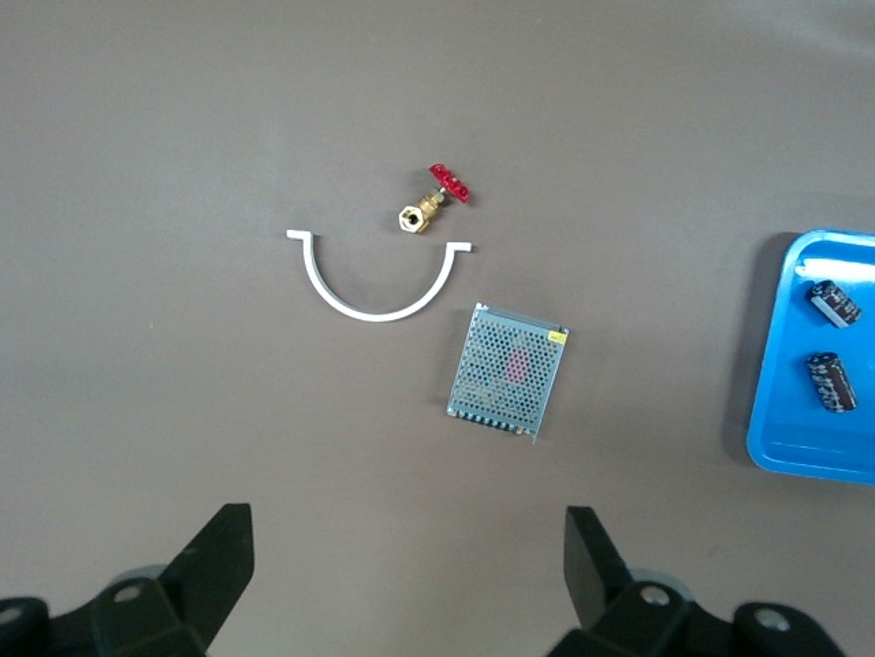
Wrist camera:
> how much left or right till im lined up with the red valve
right: 20 mm
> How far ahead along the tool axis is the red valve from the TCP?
~389 mm
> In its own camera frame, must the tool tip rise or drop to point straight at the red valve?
up
